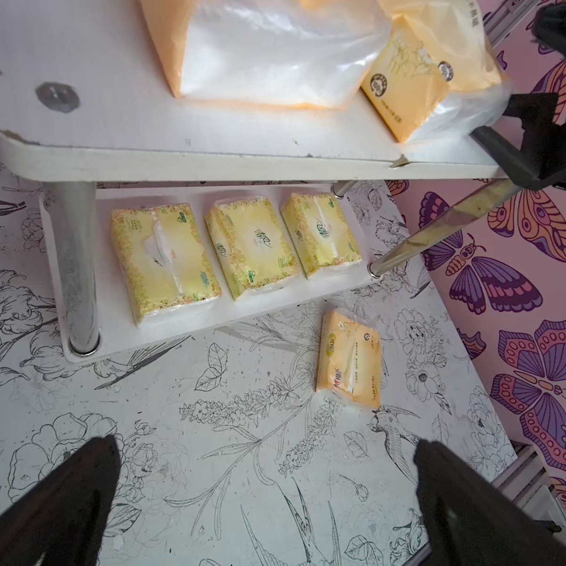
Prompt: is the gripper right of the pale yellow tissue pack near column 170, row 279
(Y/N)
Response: Y

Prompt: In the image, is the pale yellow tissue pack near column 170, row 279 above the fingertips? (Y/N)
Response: Y.

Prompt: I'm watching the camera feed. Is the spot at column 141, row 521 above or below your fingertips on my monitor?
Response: In the image, the spot at column 141, row 521 is below the fingertips.

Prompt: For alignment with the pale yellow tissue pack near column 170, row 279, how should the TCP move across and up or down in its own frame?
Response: Move 10.4 centimeters to the left and 6.8 centimeters down.

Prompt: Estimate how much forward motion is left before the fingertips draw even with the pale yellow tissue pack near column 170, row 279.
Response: Close to 24.2 centimeters.

